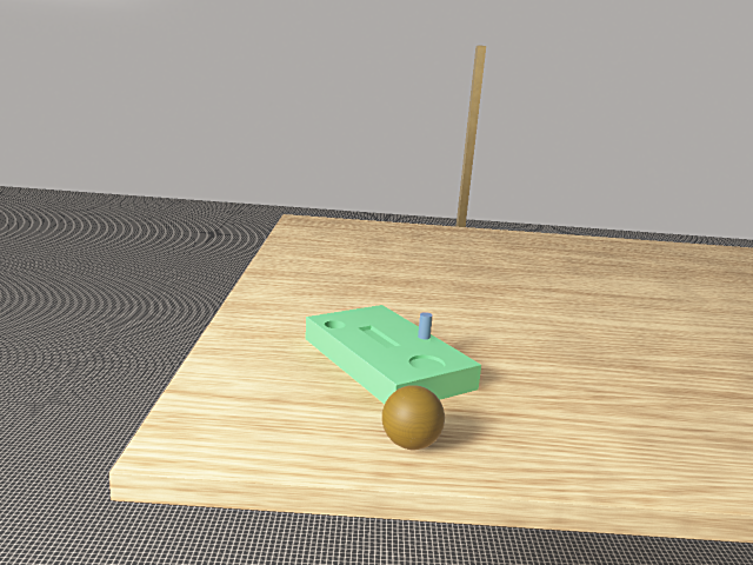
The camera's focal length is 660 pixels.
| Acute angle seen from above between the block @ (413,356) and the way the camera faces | 34° |
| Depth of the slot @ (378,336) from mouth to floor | 5 mm |
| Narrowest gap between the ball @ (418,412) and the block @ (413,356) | 31 mm |
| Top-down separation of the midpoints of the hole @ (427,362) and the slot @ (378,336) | 81 mm |
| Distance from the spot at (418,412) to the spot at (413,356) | 151 mm |
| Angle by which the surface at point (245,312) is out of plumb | 90° |
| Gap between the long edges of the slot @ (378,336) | 19 mm |
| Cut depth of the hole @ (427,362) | 4 mm |
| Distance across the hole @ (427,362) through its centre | 39 mm |
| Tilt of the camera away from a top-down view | 72° |
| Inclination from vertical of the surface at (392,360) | 90° |
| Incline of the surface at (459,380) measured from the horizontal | 90° |
